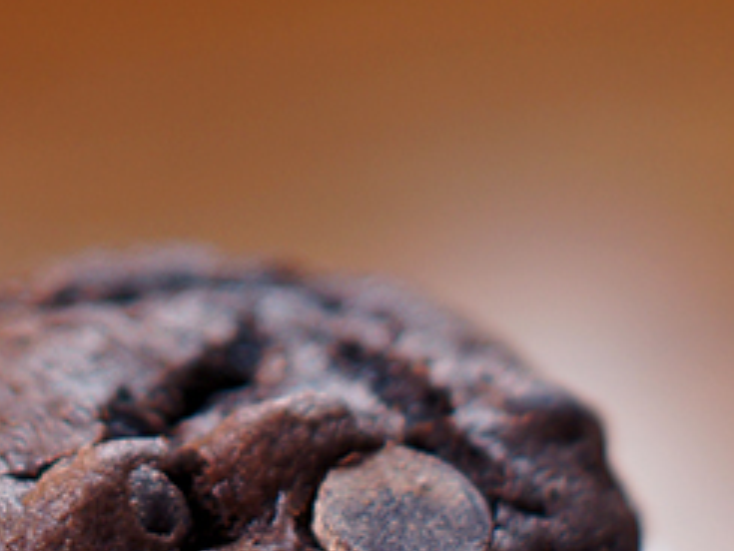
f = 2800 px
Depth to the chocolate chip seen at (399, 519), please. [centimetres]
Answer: about 23.7 cm
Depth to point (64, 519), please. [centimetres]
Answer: about 23.4 cm
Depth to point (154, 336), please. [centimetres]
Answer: about 25.9 cm
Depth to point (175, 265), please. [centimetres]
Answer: about 27.4 cm
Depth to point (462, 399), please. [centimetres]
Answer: about 25.4 cm
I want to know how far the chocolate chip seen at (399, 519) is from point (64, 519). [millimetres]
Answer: about 29 mm
